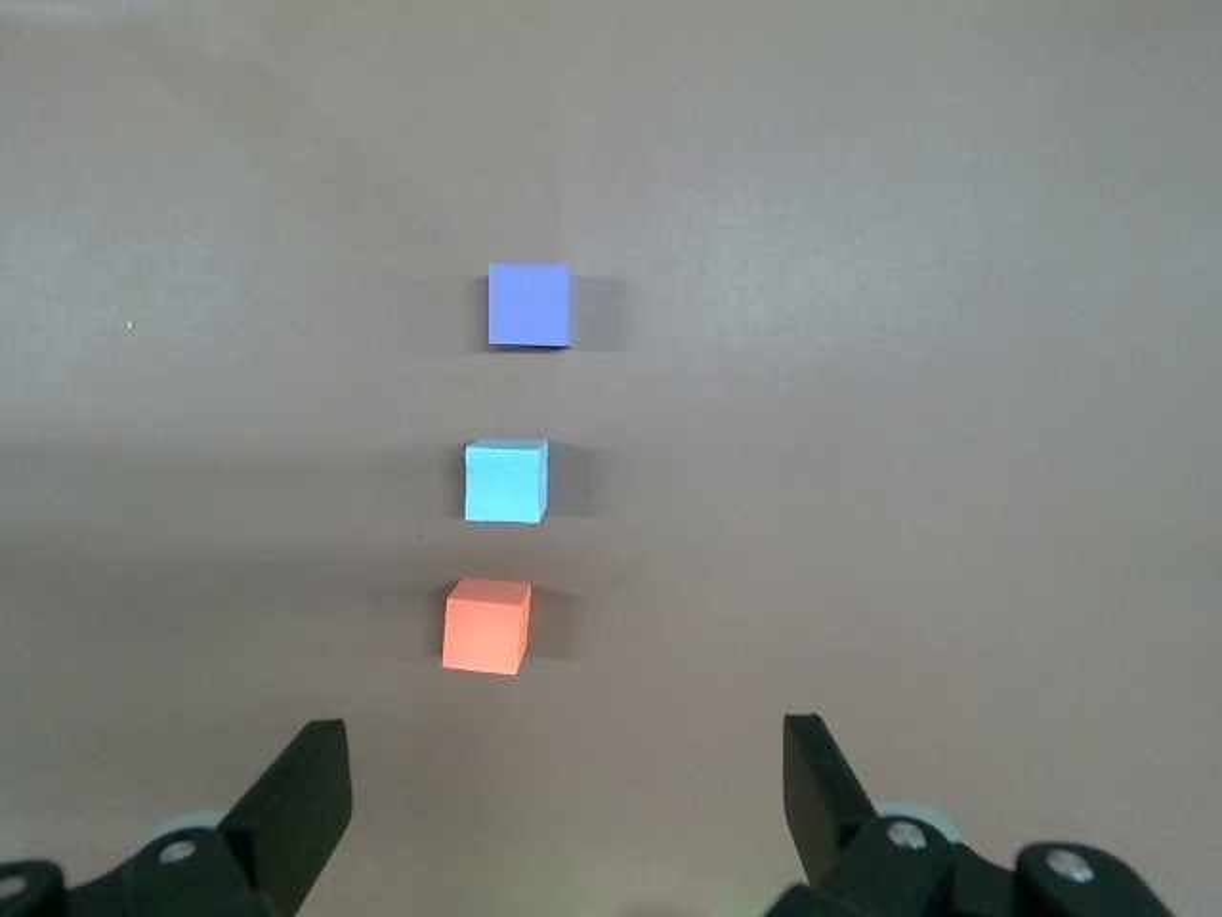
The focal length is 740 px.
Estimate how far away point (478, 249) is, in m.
0.607
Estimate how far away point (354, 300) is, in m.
0.617
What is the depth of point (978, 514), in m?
0.634
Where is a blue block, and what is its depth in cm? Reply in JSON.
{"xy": [506, 469], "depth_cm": 57.5}
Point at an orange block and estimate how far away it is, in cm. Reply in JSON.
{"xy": [485, 610], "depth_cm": 60.0}
